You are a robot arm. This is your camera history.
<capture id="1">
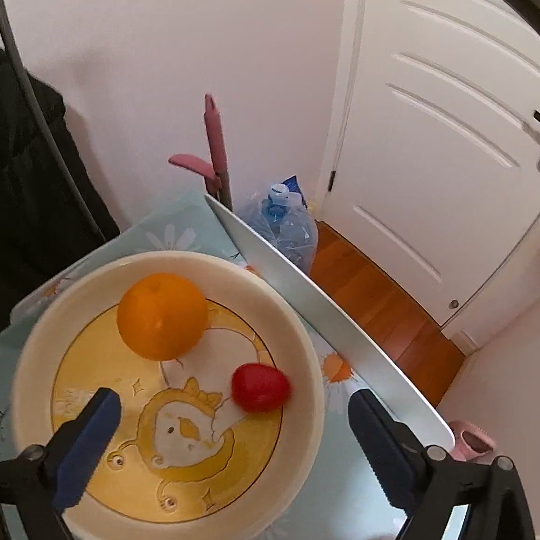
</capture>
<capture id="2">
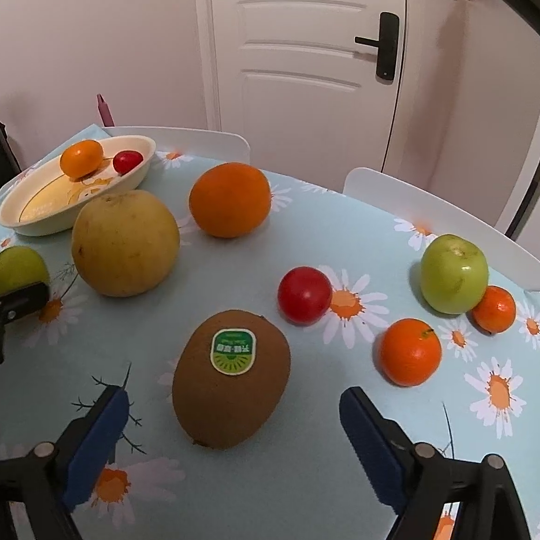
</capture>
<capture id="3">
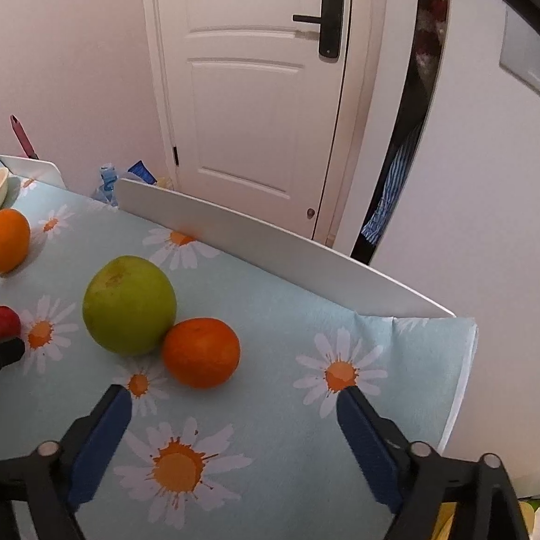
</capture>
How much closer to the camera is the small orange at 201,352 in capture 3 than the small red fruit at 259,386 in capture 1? 27 millimeters
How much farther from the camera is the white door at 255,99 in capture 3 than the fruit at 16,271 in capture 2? 689 millimeters
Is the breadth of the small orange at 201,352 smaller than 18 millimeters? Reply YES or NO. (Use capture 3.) NO
